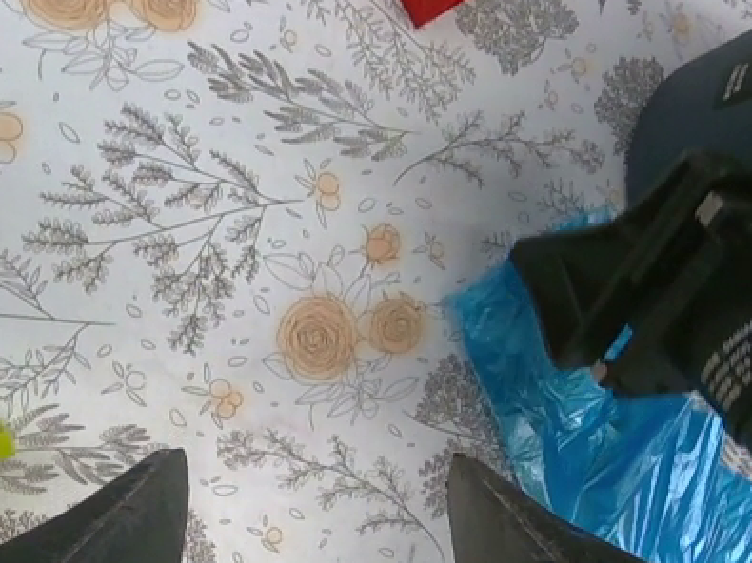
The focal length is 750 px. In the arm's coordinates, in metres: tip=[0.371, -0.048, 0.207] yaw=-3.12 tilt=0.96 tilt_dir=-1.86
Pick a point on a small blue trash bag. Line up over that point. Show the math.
Small blue trash bag: pixel (633, 470)
Spot straight below the gripper: (148, 431)
Gap right in the picture ~ 0.262 m
Gap up in the picture ~ -0.025 m
Picture right, in the arm's axes = (cos(yaw), sin(yaw)) = (cos(-3.12), sin(-3.12)) = (-1.000, -0.022)
Picture up, in the arm's axes = (-sin(yaw), cos(yaw)) = (0.022, -1.000)
Move = gap right * picture right + gap up * picture up = 0.262 * (-1.000, -0.022) + (-0.025) * (0.022, -1.000) = (-0.263, 0.019) m
Target = tip + move = (0.371, -0.048) + (-0.263, 0.019) = (0.108, -0.029) m
Distance to move = sqrt((-0.263)**2 + 0.019**2) = 0.264 m
Lined up before moving (within 0.02 m)? 0.264 >= 0.02, so no
